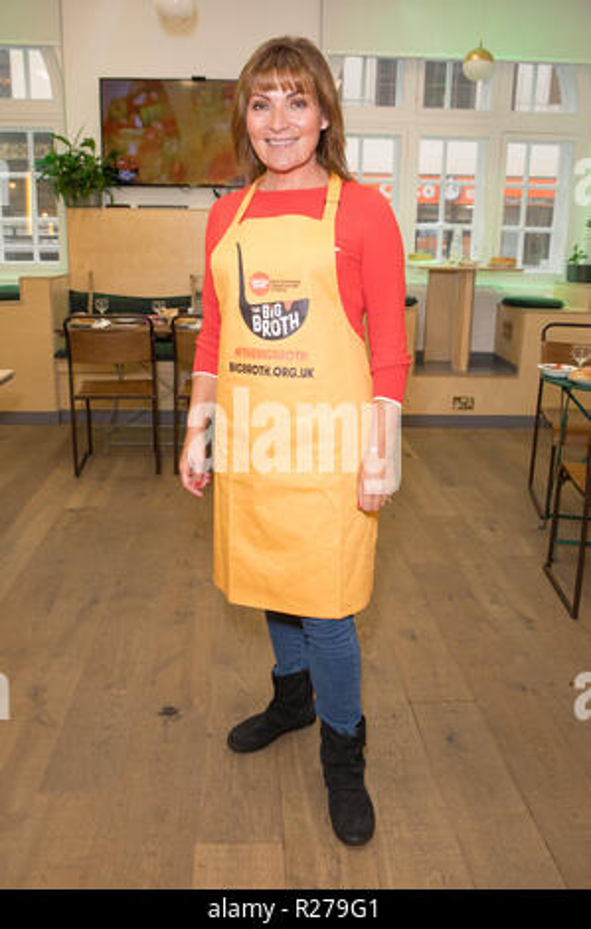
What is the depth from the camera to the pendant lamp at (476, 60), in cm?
583.0
